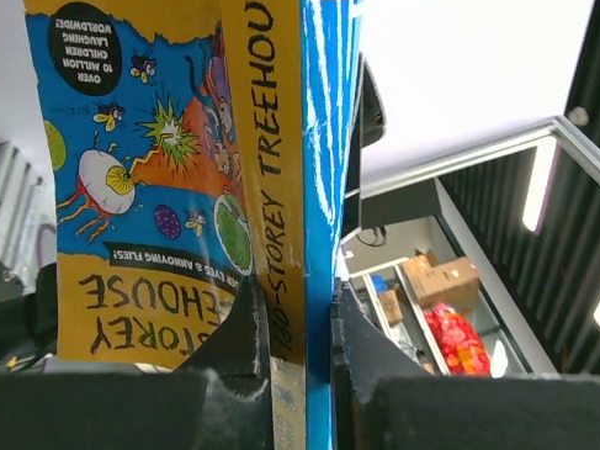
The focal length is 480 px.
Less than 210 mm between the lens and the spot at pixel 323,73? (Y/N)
Y

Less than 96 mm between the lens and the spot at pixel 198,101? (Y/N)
N

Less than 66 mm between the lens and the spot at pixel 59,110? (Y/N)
N

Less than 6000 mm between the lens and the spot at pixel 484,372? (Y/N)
Y

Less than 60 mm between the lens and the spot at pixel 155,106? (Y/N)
N

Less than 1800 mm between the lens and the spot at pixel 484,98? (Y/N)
Y

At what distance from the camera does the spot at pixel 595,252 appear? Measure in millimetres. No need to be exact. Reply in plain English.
The spot at pixel 595,252 has a depth from the camera of 2840 mm.

